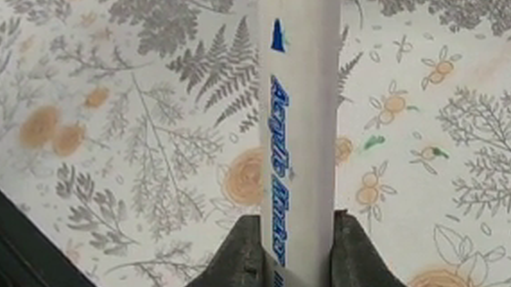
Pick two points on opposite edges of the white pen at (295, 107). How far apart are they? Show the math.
Real size ≈ 1.2 cm
Edge pixels: (260, 107), (336, 107)
Apparent size = 336 - 260 = 76 px
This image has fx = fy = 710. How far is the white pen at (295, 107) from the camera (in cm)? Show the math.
Depth = focal length * real size / apparent size = 710 * 1.2 / 76 = 11.2 cm
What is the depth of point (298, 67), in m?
0.10
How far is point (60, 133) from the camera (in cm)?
54.2
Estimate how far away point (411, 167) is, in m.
0.40
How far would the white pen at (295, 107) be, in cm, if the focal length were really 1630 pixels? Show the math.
Depth = focal length * real size / apparent size = 1630 * 1.2 / 76 = 25.7 cm
